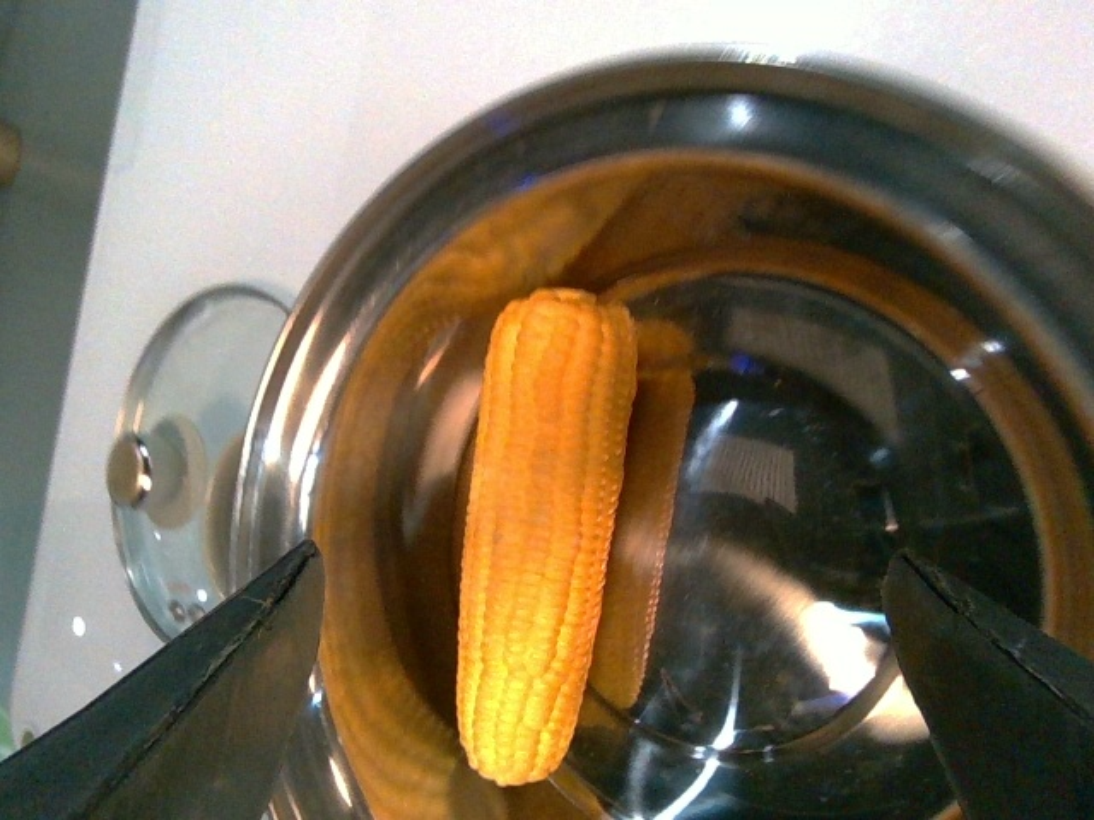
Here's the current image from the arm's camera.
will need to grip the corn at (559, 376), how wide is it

Approximately 4.6 centimeters.

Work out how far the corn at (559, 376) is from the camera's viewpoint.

Approximately 20.5 centimeters.

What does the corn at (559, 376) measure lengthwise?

Approximately 16.0 centimeters.

